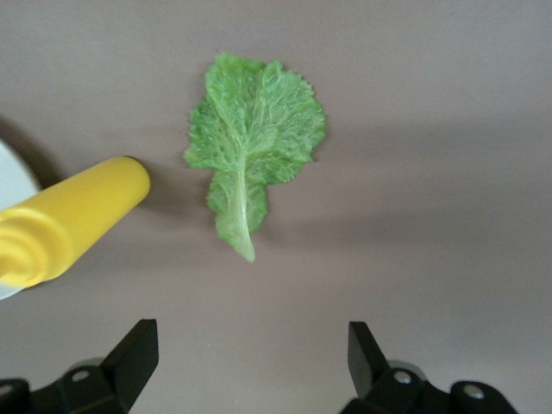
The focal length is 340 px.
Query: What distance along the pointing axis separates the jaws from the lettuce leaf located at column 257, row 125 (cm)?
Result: About 13.5 centimeters along the axis.
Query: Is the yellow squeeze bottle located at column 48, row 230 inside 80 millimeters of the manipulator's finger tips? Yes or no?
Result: no
